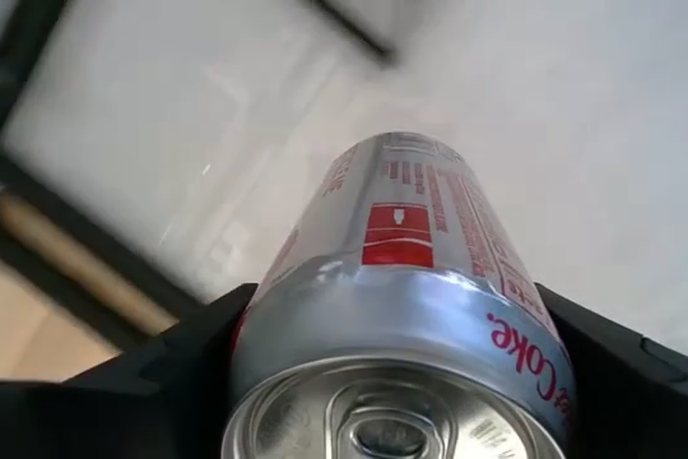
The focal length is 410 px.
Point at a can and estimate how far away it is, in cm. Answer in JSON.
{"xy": [400, 357], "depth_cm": 6.4}
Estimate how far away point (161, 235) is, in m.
0.317
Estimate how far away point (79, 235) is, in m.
0.310
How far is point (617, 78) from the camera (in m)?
0.261
